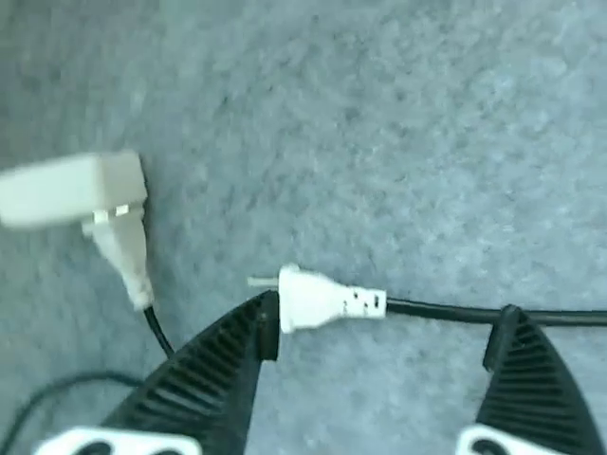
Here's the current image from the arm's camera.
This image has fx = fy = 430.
how far apart the surface at <234, 378> and the surface at <21, 78> About 19.1 cm.
If you measured from the camera, would the surface at <13, 145> or the loose white plug at <327, 299> be closer? Should be the loose white plug at <327, 299>.
Camera-to-surface at <161, 136> range? Estimated at 18.2 cm.
What's the depth of the surface at <21, 78> in this frame? Maybe 20.0 cm.
